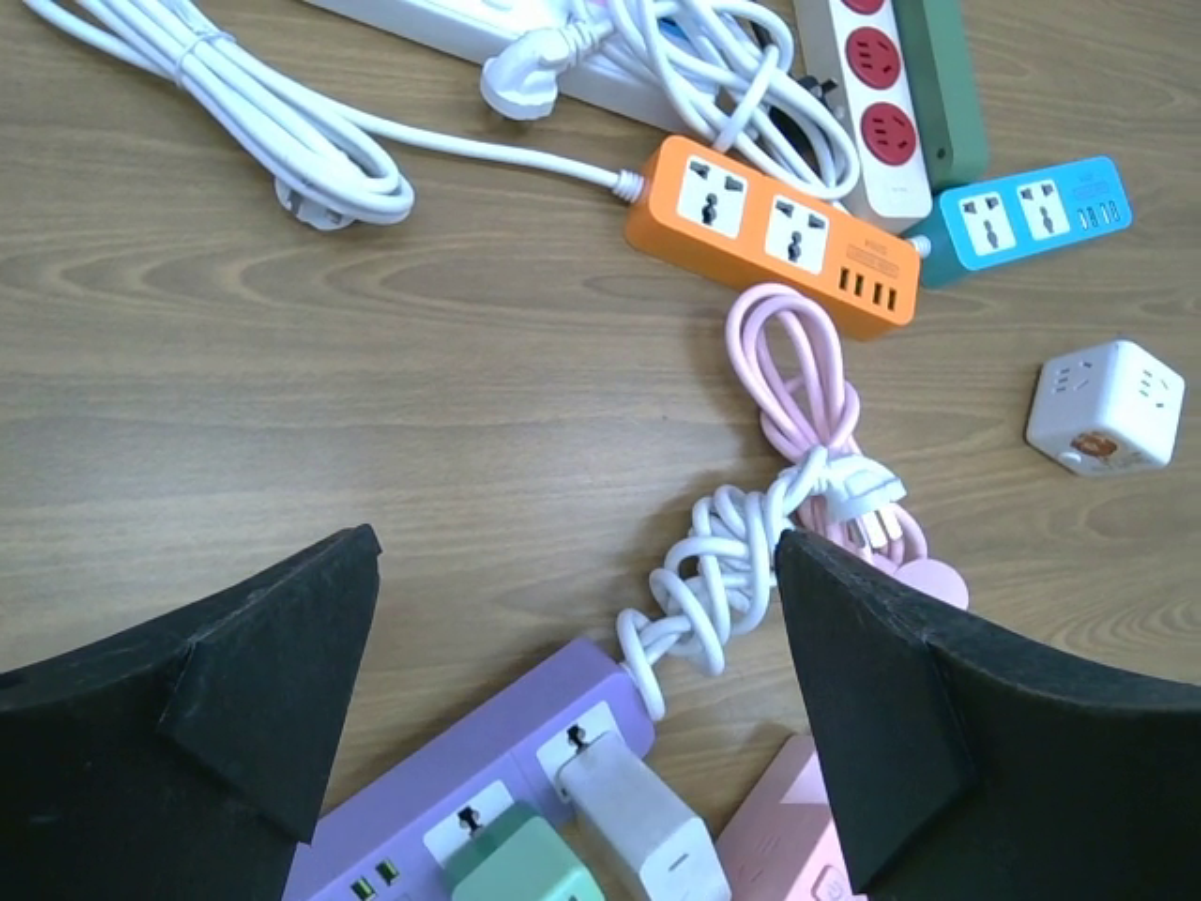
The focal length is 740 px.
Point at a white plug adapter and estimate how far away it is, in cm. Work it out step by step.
Pixel: (1108, 408)
Endpoints: (1093, 473), (1121, 341)
Apparent size = √((1121 - 1093)² + (473 - 341)²) = 135 px
True size ≈ 8.0 cm
Distance from the camera = focal length · true size / apparent size = 740 · 8.0 / 135 = 43.9 cm
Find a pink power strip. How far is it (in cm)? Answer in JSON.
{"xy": [777, 849], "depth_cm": 31.4}
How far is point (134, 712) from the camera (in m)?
0.073
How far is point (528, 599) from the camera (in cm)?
33.2
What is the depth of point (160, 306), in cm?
29.5
